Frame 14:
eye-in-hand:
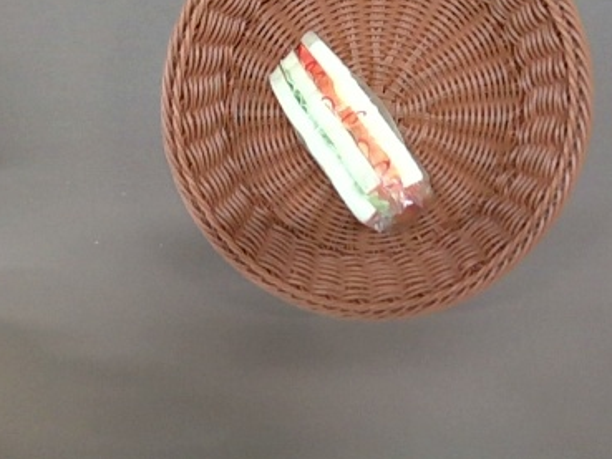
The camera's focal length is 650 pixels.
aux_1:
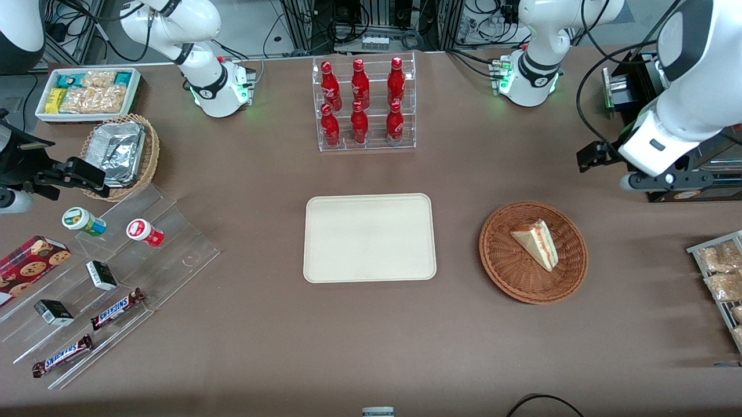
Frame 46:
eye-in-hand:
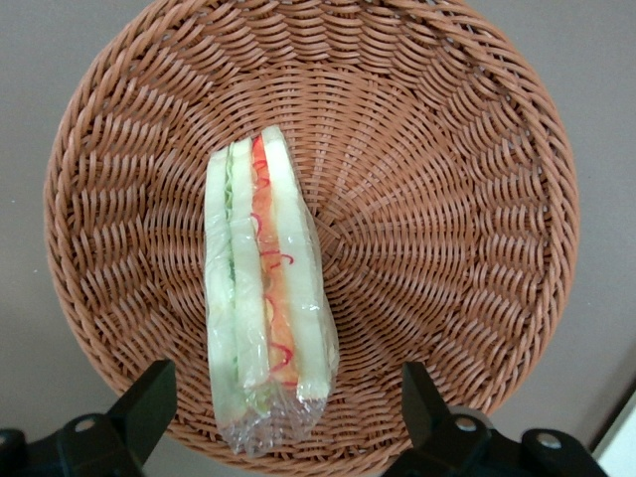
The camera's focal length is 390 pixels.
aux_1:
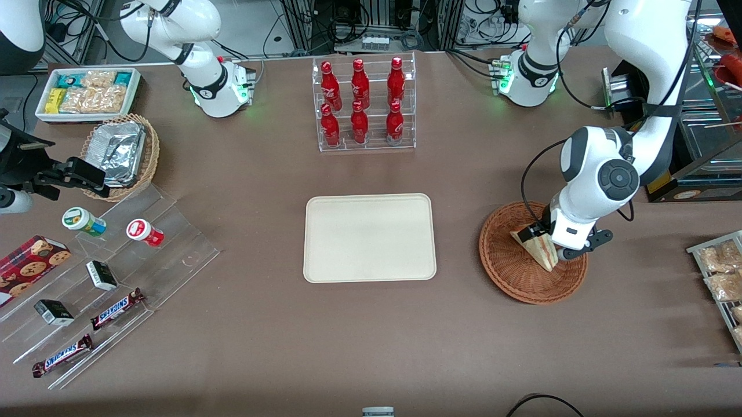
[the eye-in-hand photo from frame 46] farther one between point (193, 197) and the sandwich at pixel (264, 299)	point (193, 197)
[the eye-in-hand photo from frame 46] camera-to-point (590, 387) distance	29cm
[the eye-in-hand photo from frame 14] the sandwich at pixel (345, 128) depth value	41cm
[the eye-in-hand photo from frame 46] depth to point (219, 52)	21cm
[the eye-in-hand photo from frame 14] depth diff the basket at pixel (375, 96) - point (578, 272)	-9cm
